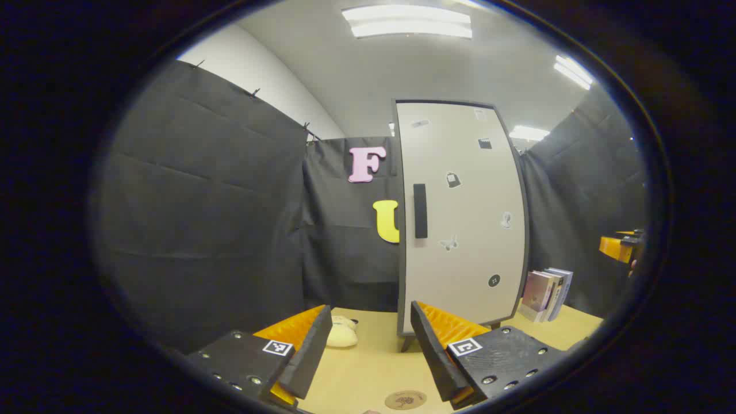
what depth is pixel (524, 195) at
Answer in a sentence.
From where the picture was taken, pixel (524, 195) is about 405 mm away.
Quick one: depth of the shut cabinet door at pixel (460, 218)? Answer in a sentence.
The distance from the camera to the shut cabinet door at pixel (460, 218) is 461 mm.
How far is pixel (362, 152) away from the shut cabinet door at pixel (460, 218)? Answer in a sentence.
Measured in 3D, the distance from pixel (362, 152) to the shut cabinet door at pixel (460, 218) is 1312 mm.
Is pixel (438, 129) less than 370 mm out from the lens? Write 1 for yes and 0 for no.
0
